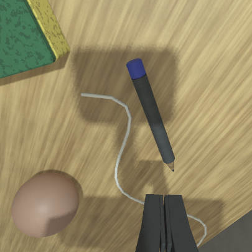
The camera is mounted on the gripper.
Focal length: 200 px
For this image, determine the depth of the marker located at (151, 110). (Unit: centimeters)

Relative to the camera, the marker located at (151, 110) sits at a depth of 17.7 centimeters.

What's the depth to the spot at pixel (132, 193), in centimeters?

From the lens, the spot at pixel (132, 193) is about 26.1 centimeters away.

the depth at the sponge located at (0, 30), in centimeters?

The camera depth at the sponge located at (0, 30) is 13.7 centimeters.

